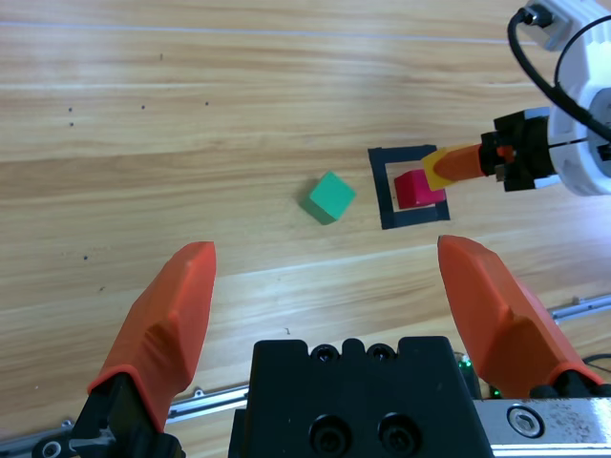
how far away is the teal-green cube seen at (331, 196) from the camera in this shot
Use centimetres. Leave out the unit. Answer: 40.2
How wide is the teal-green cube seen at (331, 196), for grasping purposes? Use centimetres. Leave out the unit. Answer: 5.1
